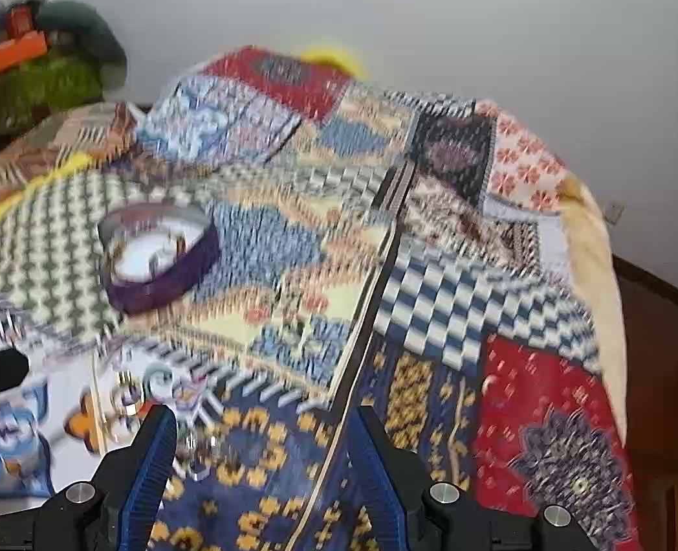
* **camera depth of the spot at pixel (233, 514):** 14.6 centimetres.
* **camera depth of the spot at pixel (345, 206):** 38.8 centimetres.
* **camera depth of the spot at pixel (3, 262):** 27.7 centimetres.
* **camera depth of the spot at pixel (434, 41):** 118.7 centimetres.
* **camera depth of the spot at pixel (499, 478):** 20.4 centimetres.
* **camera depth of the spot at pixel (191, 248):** 27.9 centimetres.
